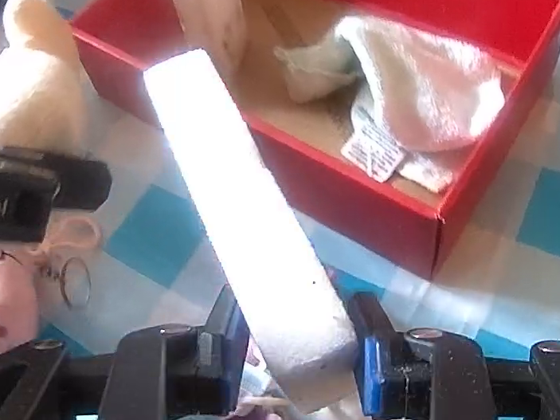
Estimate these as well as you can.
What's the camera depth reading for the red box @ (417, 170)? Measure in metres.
Approximately 0.338 m.
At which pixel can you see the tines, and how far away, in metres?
No tines in view.
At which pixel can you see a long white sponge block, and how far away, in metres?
(242, 202), 0.124 m
